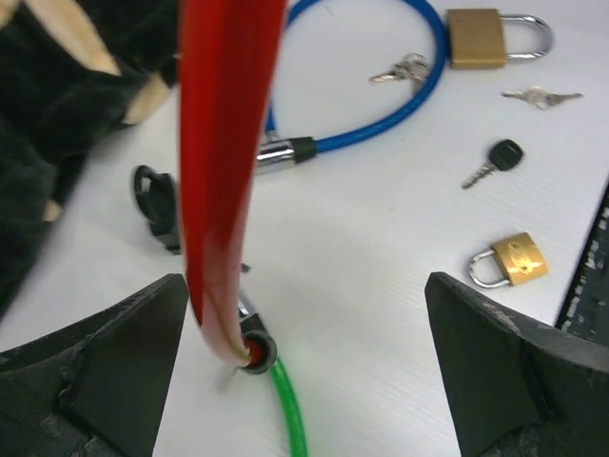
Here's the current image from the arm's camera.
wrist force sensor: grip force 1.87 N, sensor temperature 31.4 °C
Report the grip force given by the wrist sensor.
The grip force is 1.87 N.

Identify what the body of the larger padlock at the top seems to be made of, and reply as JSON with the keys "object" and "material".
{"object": "larger padlock body", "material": "brass-coloured metal"}

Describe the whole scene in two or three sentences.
A white surface holds two brass-coloured padlocks, several keys, and blue and green cable-like items. A blurry red object hangs in the foreground between two dark gripper fingers. Dark fabric with tan patches lies at the upper left.

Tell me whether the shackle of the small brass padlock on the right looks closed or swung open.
The small padlock's shackle looks closed.

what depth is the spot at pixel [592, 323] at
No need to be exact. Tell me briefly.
The distance between the lens and the spot at pixel [592, 323] is 31 cm.

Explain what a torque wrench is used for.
A torque wrench is used to tighten a bolt or nut to a specific torque.

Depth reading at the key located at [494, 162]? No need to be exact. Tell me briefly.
In this image, the depth of the key located at [494, 162] is roughly 36 cm.

